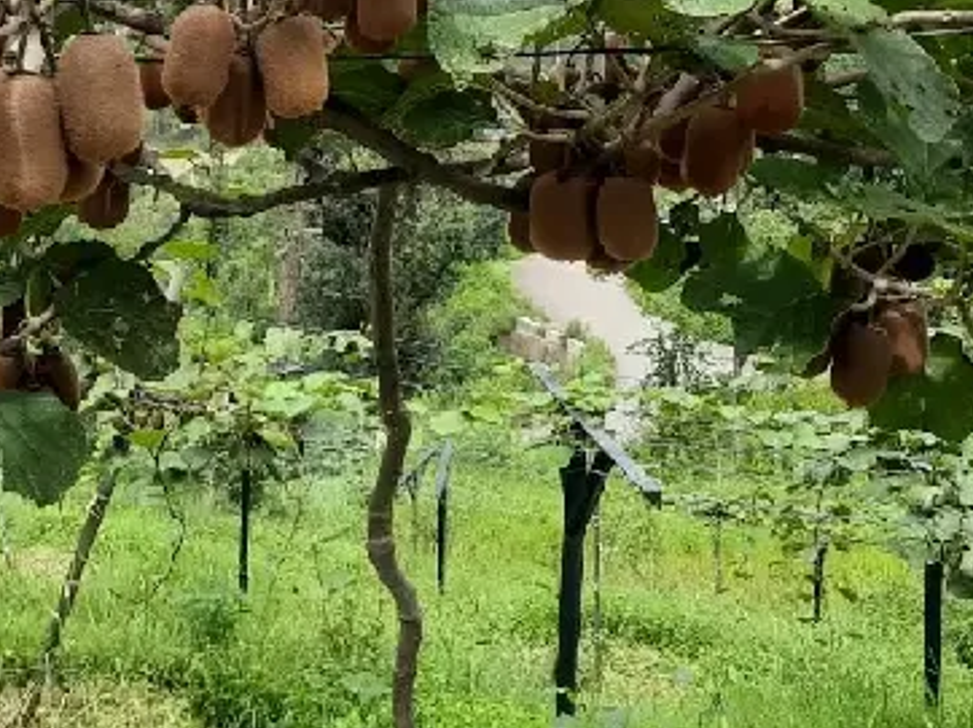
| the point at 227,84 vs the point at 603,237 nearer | the point at 227,84 |
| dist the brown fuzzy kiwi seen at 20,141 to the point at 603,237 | 48.1 centimetres |
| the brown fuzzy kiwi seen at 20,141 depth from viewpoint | 103.8 centimetres |
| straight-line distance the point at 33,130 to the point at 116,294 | 68.0 centimetres |
